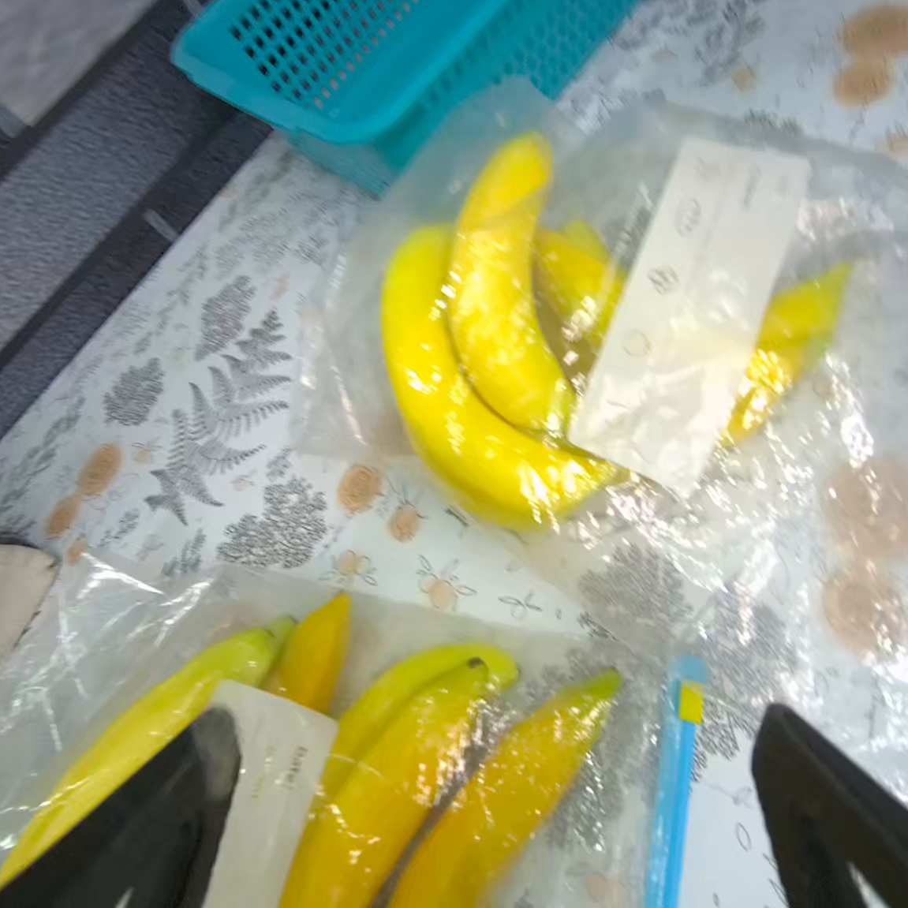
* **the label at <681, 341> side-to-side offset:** right: 0.075 metres
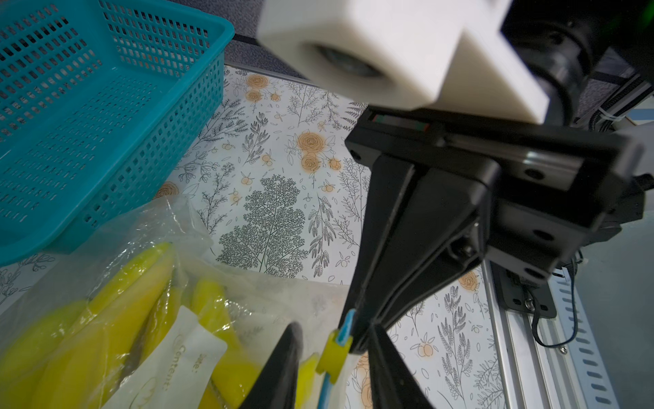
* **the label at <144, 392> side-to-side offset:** left: 0.126 metres
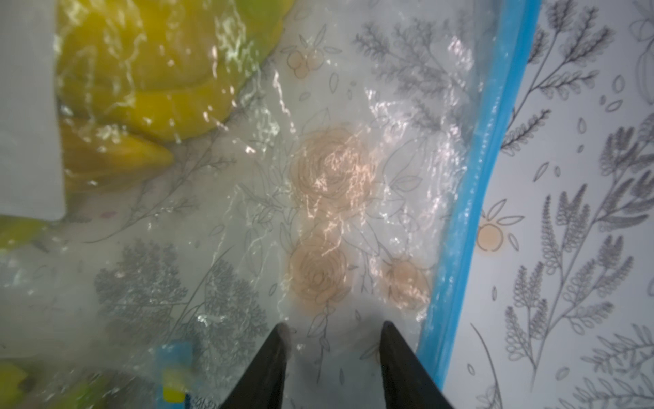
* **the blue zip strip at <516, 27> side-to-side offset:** right: 0.080 metres
